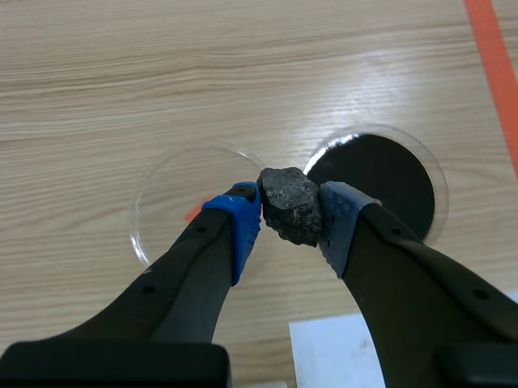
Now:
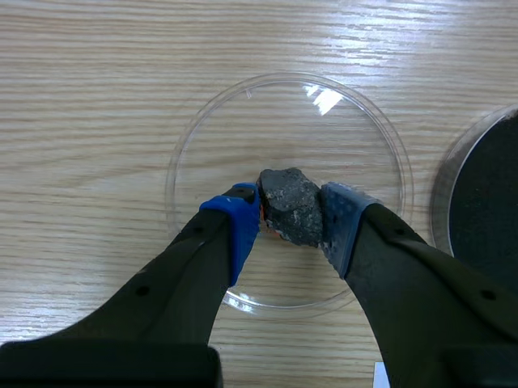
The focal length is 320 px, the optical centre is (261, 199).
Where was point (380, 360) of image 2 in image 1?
[295, 320]
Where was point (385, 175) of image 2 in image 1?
hidden
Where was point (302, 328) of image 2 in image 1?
[234, 303]
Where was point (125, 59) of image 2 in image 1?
[105, 149]
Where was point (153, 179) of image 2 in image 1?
[124, 216]
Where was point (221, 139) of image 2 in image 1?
[165, 185]
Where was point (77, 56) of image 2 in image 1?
[77, 152]
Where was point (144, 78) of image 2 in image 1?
[117, 157]
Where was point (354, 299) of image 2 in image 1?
[267, 276]
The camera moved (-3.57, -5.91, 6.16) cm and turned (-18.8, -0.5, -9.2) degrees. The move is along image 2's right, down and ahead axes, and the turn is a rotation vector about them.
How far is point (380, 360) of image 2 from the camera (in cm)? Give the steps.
Match in image 1: (295, 320)
Lens distortion: small
Corrected for the turn = (295, 320) rotated by (18.8, 0.5, 9.2) degrees = (285, 214)
Parallax in y = 214 − 360 = -146 px
Pixels from centre = 214 − 199 = 15 px
Depth = (focal length × move down − pixels from centre × move ahead) / parallax = (320 × (-5.91) − 15 × 6.16) / (-146) = (-1891.2 − 92.4) / (-146) = -1983.6 / (-146) = 13.6 cm
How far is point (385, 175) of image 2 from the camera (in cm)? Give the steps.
Match in image 1: hidden, so can't triangulate
Depth by eye ≈ 12.6 cm
